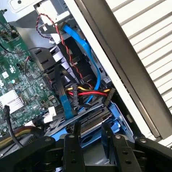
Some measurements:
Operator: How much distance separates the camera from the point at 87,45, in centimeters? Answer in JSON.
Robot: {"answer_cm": 18.3}
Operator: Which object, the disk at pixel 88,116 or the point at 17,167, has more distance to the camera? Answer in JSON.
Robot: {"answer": "disk at pixel 88,116"}
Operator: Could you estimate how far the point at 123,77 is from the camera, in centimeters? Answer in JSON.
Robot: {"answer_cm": 17.8}
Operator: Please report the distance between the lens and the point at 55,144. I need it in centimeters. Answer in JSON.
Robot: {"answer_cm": 10.2}
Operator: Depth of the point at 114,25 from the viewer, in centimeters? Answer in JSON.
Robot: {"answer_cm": 17.8}
